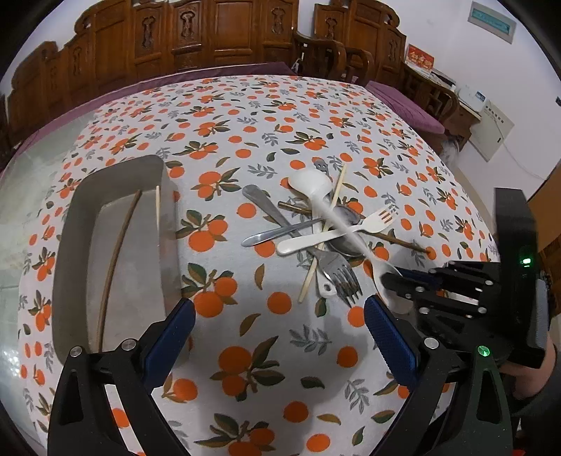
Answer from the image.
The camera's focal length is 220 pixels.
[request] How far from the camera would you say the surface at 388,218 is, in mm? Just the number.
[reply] 257
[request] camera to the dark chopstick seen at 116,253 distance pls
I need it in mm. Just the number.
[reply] 183
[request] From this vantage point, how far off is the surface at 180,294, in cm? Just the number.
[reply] 17.2
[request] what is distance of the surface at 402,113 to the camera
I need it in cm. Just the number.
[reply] 74.0
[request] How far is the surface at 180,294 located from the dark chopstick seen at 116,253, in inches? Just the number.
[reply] 3.7
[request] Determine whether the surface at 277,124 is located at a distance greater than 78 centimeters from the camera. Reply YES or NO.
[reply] NO
